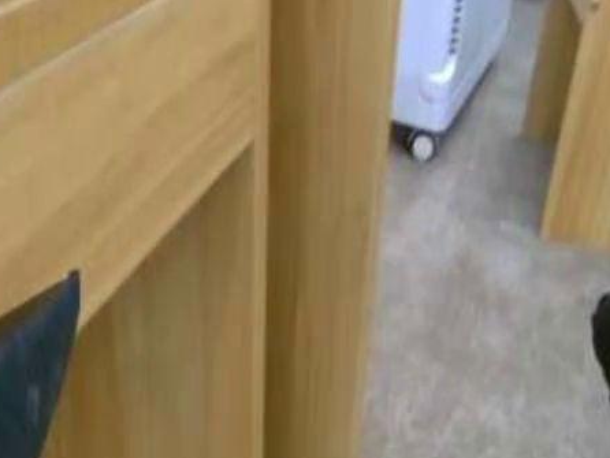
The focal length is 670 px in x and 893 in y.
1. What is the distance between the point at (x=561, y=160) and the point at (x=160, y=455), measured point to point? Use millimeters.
840 mm
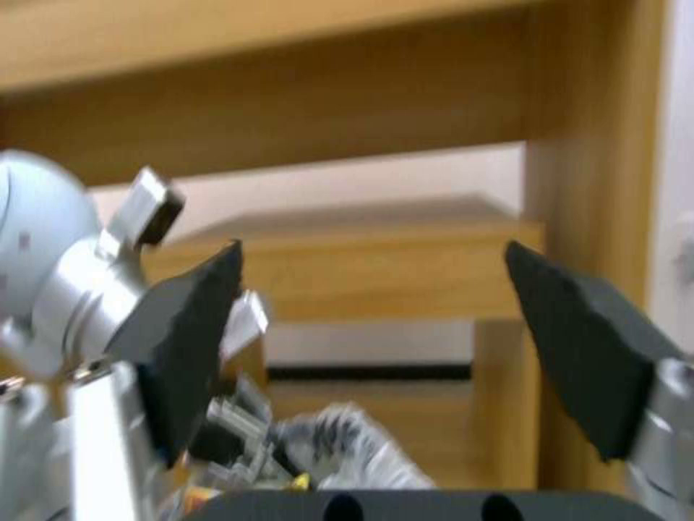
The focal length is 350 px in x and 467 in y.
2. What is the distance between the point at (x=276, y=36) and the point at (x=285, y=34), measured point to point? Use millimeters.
12 mm
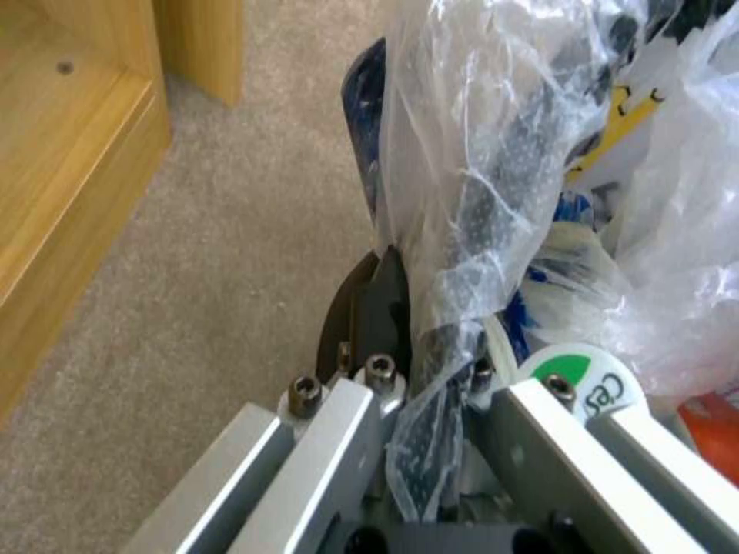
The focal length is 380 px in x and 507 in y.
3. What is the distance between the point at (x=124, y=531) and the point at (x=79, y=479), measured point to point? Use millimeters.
53 mm
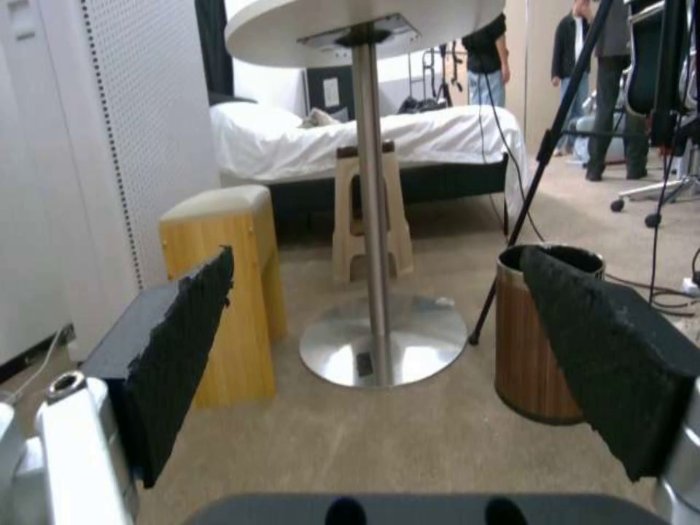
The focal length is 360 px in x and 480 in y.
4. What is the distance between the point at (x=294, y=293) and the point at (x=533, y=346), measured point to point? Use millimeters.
1082 mm
